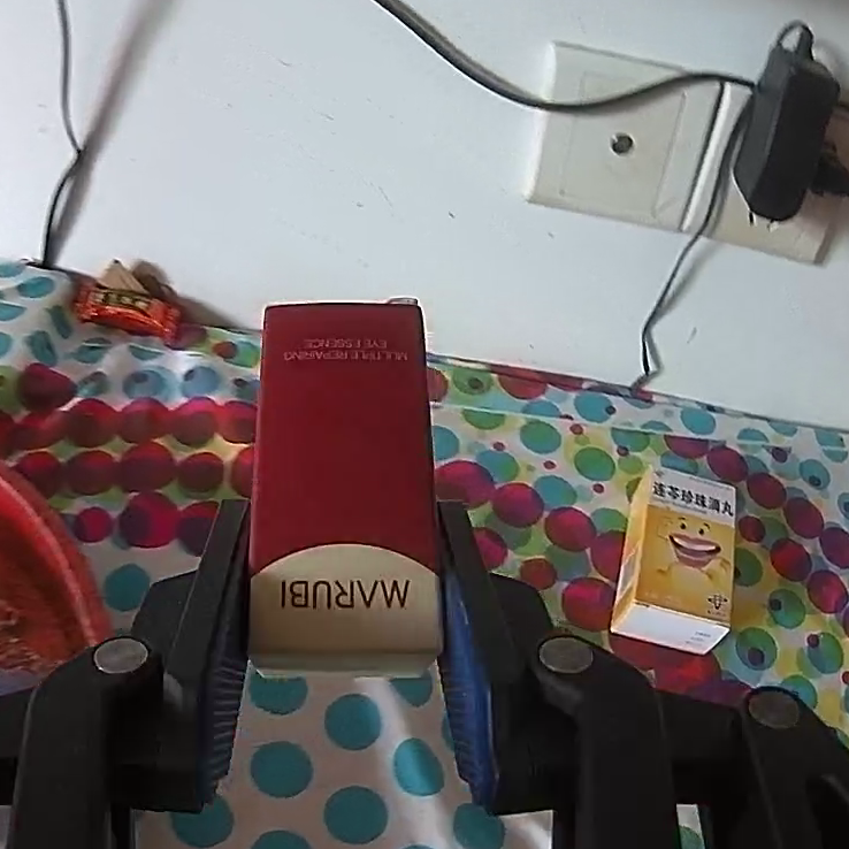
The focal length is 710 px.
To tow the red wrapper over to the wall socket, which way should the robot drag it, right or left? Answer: right
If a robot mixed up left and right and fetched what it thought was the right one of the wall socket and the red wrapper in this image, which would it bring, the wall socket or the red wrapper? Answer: the red wrapper
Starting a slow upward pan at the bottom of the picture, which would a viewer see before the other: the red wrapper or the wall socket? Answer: the red wrapper
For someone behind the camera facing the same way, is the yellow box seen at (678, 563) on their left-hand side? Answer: no
